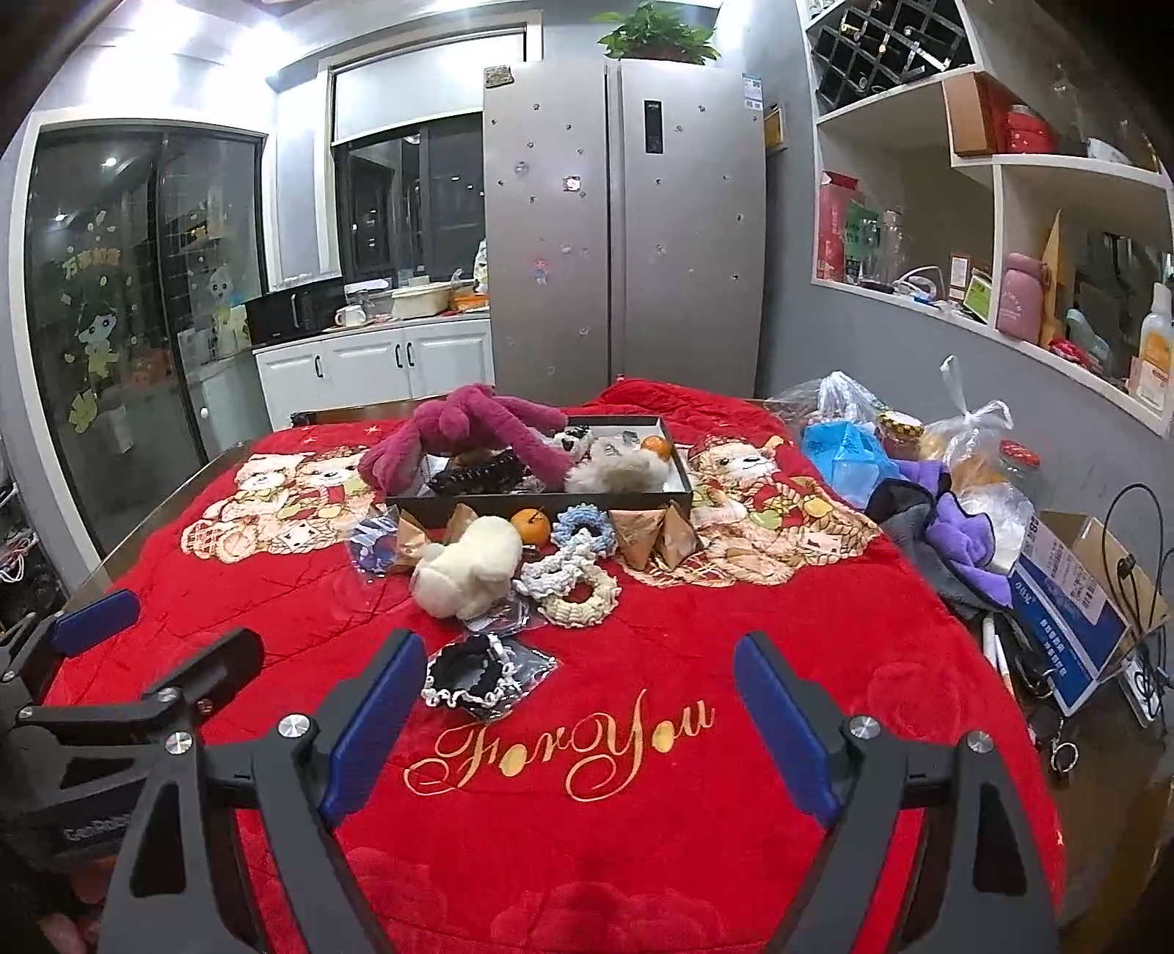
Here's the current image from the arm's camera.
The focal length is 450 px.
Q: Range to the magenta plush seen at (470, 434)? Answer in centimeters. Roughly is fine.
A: 47 centimeters.
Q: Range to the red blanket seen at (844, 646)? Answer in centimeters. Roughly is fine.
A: 30 centimeters.
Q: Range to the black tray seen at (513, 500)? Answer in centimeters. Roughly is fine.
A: 43 centimeters.
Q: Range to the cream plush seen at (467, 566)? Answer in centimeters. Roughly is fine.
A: 32 centimeters.
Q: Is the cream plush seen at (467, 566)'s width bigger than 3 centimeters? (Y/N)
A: Y.
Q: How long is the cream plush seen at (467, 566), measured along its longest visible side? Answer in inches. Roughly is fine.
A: 4 inches.
